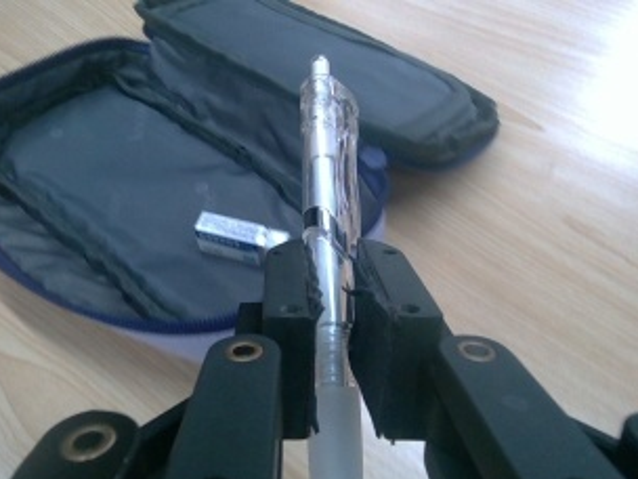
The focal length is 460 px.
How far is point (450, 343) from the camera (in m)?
0.071
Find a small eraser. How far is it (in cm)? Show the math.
Location: (240, 232)
Edges: (235, 260), (245, 221)
Size in the image = √((245 − 235)² + (260 − 221)²) = 40 px
Real size ≈ 1.9 cm
Distance = focal length × real size ÷ size in the image = 460 × 1.9 ÷ 40 = 21.9 cm
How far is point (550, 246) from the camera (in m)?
0.225
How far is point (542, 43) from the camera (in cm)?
30.4
